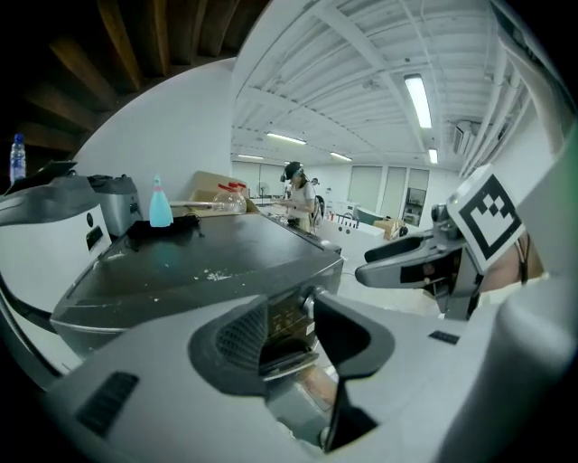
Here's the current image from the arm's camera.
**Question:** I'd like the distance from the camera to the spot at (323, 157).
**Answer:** Its depth is about 5163 mm.

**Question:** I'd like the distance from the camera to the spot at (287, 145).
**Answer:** Its depth is about 4519 mm.

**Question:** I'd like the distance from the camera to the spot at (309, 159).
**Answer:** Its depth is about 5359 mm.

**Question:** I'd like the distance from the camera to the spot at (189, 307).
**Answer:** Its depth is about 138 mm.

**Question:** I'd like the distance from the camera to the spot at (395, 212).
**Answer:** Its depth is about 4629 mm.

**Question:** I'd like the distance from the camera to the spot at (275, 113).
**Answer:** Its depth is about 2431 mm.

